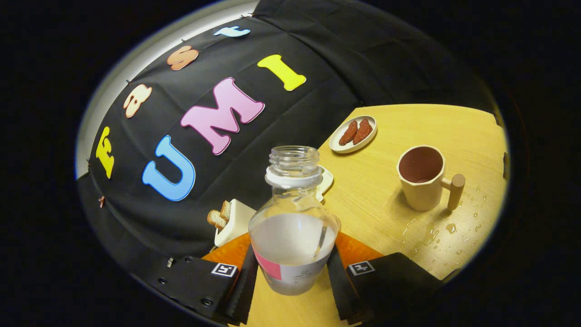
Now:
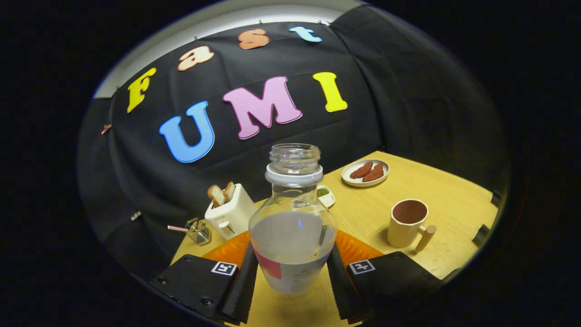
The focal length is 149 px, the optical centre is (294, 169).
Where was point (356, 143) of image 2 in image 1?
[332, 110]
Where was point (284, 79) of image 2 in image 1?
[230, 79]
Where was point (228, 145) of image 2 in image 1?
[209, 166]
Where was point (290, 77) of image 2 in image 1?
[235, 76]
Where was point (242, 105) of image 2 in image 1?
[202, 122]
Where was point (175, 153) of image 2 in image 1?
[167, 196]
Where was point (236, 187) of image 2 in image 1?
[231, 204]
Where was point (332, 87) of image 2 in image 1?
[281, 67]
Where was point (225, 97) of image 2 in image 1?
[183, 122]
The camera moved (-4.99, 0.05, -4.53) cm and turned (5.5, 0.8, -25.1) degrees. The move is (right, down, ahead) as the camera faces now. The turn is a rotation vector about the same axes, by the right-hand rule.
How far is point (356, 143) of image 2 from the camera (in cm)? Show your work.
Match in image 1: (332, 110)
Lens distortion: too large to triangulate
Depth ≈ 87.3 cm
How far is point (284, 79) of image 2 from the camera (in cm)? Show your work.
Match in image 1: (230, 79)
Lens distortion: too large to triangulate
Depth ≈ 67.1 cm
